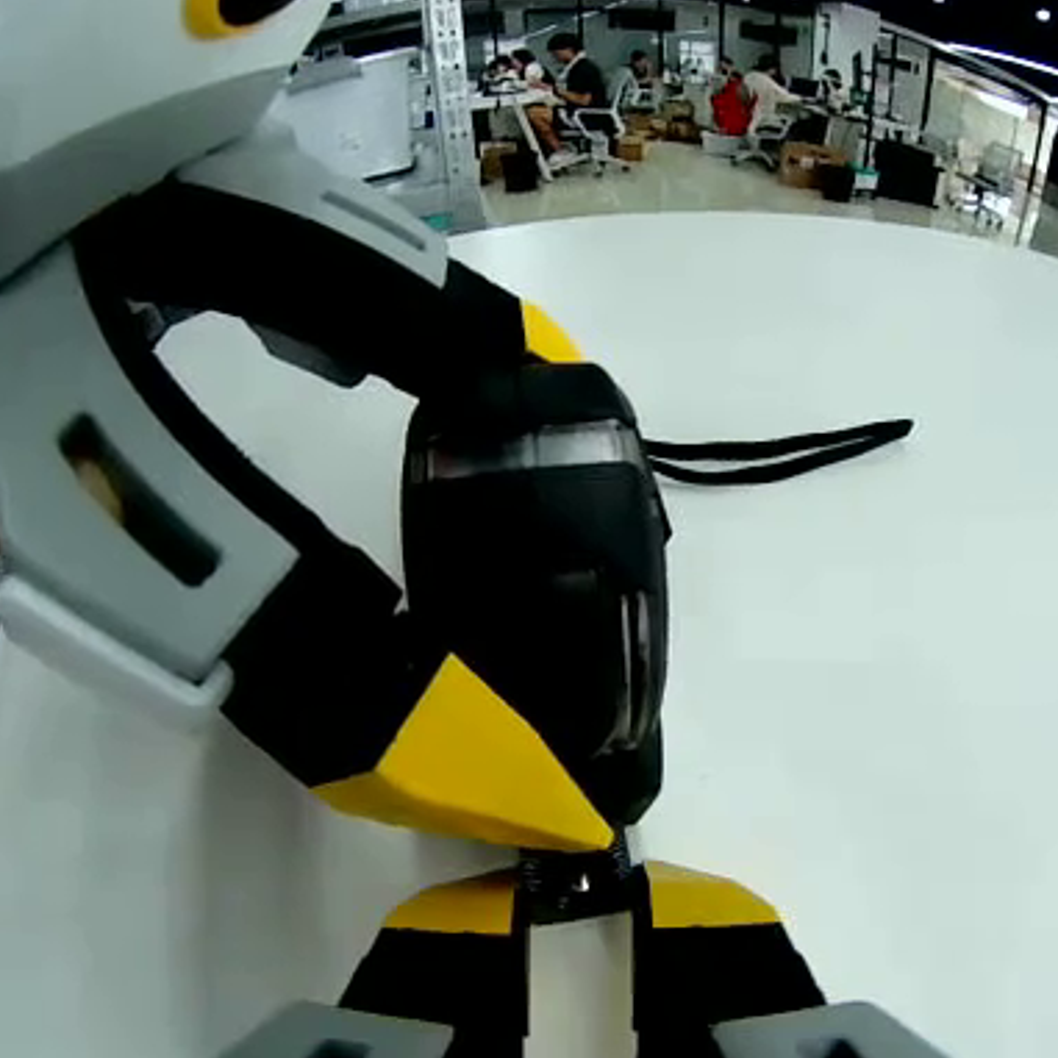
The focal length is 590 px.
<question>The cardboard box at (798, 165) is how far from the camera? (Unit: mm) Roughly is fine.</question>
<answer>about 3234 mm</answer>
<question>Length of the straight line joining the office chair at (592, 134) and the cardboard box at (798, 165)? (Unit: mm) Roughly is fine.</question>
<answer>about 1502 mm</answer>
